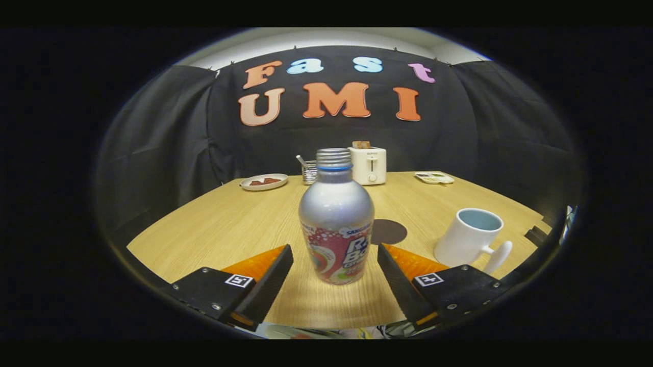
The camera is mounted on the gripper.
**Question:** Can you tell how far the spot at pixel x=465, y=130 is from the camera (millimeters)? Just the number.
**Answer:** 702

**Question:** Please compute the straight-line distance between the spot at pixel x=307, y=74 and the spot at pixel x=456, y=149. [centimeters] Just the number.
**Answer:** 99.2

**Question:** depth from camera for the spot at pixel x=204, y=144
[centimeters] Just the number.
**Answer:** 78.4

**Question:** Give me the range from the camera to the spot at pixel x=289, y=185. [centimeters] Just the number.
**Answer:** 64.1

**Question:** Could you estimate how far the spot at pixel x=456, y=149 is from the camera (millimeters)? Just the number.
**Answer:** 761

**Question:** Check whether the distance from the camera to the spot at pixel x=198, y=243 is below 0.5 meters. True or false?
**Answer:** true

